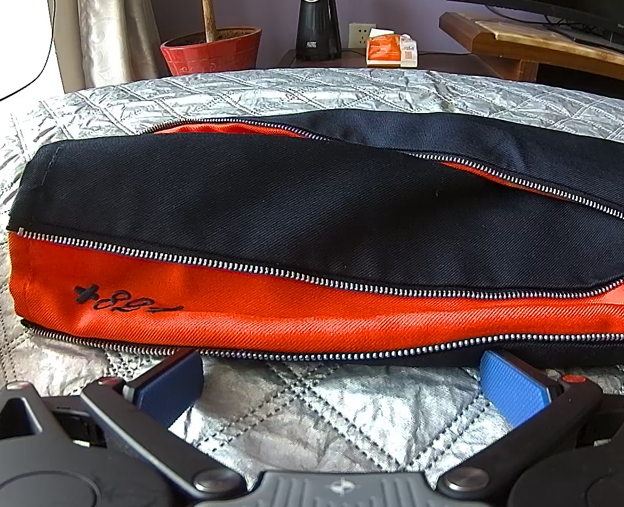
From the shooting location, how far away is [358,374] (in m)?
0.14

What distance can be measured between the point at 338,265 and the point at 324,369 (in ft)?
0.12

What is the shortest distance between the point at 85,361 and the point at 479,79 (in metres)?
0.46

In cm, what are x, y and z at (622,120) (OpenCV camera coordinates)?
(32.2, -14.2, 34.3)

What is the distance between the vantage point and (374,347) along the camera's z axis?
129 mm

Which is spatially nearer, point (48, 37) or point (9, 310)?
point (9, 310)

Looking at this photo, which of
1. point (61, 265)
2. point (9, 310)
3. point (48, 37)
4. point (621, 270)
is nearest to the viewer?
point (621, 270)

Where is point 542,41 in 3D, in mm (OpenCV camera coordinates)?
(485, -458, 731)

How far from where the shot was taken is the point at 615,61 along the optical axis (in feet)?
2.34

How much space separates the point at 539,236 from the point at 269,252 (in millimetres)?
89

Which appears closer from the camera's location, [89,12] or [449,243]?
[449,243]

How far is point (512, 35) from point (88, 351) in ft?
3.05

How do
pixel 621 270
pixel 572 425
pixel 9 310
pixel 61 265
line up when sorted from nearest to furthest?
1. pixel 572 425
2. pixel 621 270
3. pixel 61 265
4. pixel 9 310

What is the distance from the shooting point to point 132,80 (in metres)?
0.95

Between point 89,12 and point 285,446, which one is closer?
point 285,446

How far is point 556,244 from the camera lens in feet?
0.41

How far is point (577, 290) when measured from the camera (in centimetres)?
11.5

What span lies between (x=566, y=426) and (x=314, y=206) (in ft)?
0.32

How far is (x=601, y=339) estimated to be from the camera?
0.356 ft

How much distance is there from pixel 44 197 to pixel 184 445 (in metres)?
0.12

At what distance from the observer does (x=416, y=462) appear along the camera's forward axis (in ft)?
0.36

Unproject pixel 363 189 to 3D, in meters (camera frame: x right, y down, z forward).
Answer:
(0.016, -0.020, 0.135)

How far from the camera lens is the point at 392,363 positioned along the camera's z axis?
13.5 centimetres
